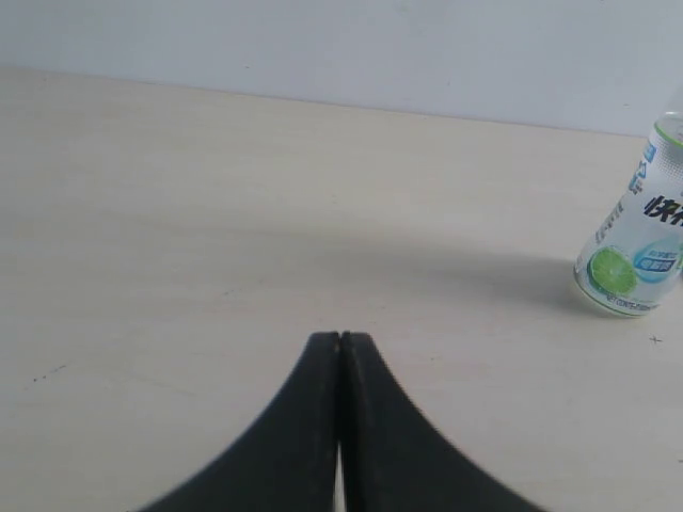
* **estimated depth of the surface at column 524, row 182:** 57.0 cm
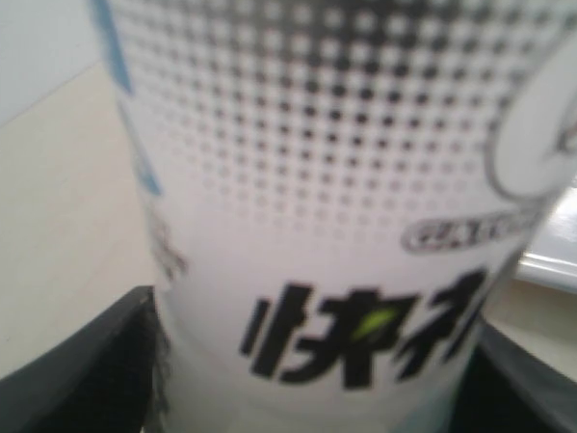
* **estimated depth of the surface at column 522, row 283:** 17.2 cm
